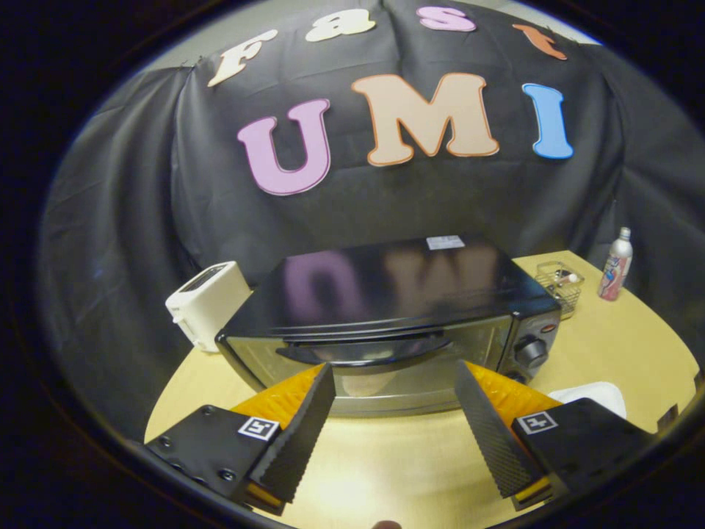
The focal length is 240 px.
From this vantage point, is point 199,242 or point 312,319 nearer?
point 312,319

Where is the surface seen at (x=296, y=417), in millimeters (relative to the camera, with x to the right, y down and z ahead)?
(-28, 73, 80)

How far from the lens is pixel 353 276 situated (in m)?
0.276

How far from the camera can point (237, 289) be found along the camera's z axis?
570 millimetres

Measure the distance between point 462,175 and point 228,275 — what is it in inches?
26.18

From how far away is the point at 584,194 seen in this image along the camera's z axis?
47.5cm

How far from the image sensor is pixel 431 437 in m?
0.206

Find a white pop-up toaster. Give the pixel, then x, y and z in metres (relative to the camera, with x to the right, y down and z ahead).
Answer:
(207, 302), at (-0.320, 0.087, 0.449)

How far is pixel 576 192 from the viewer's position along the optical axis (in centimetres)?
48.1

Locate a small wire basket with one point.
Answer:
(558, 285)

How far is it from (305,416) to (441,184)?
2.082ft

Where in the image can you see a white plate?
(596,397)

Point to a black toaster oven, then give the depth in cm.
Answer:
(391,294), 22.1 cm

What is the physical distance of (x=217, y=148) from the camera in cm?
60.5

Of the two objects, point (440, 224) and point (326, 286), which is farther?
point (440, 224)

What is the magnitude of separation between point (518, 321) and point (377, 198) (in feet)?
1.756

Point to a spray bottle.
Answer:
(616, 264)

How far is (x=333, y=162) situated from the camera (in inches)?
23.11

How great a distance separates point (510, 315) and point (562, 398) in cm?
21.9

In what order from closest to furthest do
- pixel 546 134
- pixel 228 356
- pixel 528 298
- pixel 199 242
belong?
pixel 528 298 → pixel 228 356 → pixel 546 134 → pixel 199 242

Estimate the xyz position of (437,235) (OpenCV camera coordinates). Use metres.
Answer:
(0.236, -0.096, 0.642)

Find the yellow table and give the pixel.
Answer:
(626,345)

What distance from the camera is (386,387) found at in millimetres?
207
